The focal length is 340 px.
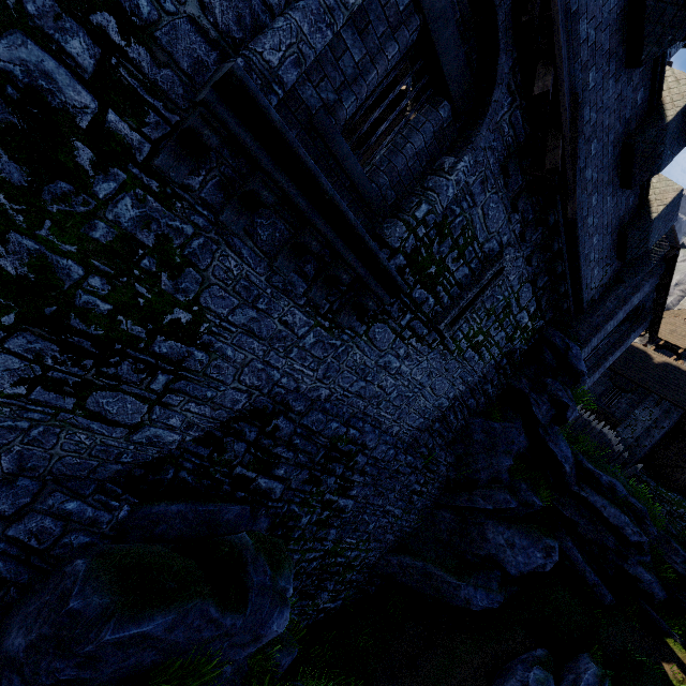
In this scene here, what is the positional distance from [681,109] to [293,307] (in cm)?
925

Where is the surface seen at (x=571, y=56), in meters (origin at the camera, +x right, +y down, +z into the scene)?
(3.81, -4.77, 5.71)

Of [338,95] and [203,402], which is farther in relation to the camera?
[203,402]

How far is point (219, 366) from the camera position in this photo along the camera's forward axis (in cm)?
584

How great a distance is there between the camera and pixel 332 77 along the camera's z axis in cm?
477

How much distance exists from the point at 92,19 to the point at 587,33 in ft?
23.3

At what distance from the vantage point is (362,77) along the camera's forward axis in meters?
4.95

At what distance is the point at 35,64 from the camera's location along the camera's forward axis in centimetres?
313

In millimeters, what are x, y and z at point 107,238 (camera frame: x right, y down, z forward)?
(-2808, -1247, 4094)

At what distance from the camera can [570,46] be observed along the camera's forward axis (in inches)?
220

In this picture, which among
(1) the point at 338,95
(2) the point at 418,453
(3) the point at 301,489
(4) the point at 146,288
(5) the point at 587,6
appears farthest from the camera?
(2) the point at 418,453

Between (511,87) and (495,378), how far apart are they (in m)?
8.23

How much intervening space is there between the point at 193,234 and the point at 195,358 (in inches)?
78.6

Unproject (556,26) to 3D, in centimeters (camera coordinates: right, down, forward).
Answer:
(267, -395, 428)

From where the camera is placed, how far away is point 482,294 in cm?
852

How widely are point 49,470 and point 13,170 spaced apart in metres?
4.27

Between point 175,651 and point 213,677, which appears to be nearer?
point 175,651

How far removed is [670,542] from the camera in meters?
15.4

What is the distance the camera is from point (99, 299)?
173 inches

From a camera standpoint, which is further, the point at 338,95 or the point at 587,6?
the point at 587,6

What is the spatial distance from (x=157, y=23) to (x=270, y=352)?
4413 mm

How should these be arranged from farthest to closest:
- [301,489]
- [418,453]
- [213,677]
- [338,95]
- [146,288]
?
1. [418,453]
2. [301,489]
3. [213,677]
4. [338,95]
5. [146,288]

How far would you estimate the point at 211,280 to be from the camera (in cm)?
500
